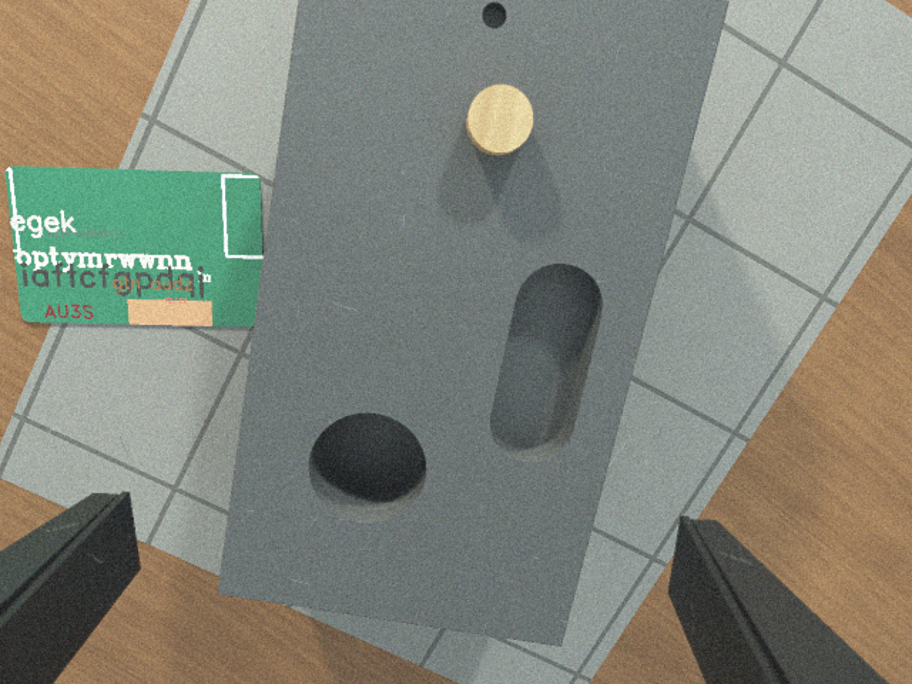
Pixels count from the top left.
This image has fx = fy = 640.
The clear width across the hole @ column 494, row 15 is 6mm.
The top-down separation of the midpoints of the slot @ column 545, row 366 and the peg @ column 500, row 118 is 65mm.
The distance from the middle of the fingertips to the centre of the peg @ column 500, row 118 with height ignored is 84mm.
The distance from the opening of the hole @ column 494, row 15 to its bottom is 5mm.
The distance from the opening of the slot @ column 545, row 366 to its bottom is 11mm.
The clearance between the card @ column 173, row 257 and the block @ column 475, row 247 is 11mm.
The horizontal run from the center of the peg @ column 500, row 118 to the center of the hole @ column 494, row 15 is 25mm.
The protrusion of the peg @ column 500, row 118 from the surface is 9mm.
